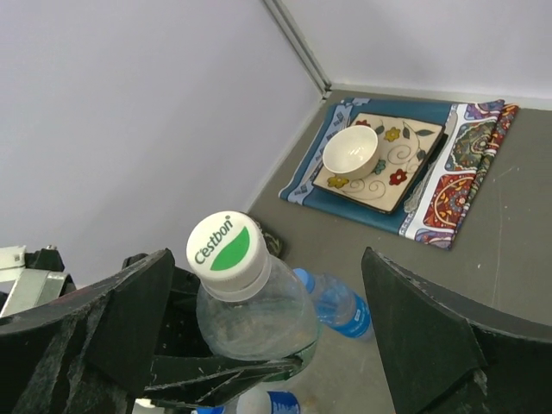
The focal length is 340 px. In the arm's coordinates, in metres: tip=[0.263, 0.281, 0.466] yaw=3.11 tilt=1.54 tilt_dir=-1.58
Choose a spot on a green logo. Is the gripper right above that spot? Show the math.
Green logo: at (235, 250)
Where the gripper would land: (267, 255)
Offset right in the picture ≈ -0.002 m
Offset up in the picture ≈ -0.007 m
Picture right, in the arm's axes = (cos(yaw), sin(yaw)) = (cos(3.11), sin(3.11)) = (-1.000, 0.032)
Picture up, in the arm's axes = (-sin(yaw), cos(yaw)) = (-0.032, -1.000)
Move = offset right × picture right + offset up × picture up = -0.002 × (-1.000, 0.032) + (-0.007) × (-0.032, -1.000) = (0.002, 0.007) m
New position = tip + move = (0.263, 0.281) + (0.002, 0.007) = (0.265, 0.288) m
Length of the move = √(0.002² + 0.007²) = 0.007 m
Lined up (within 0.02 m)? 0.007 < 0.02, so yes
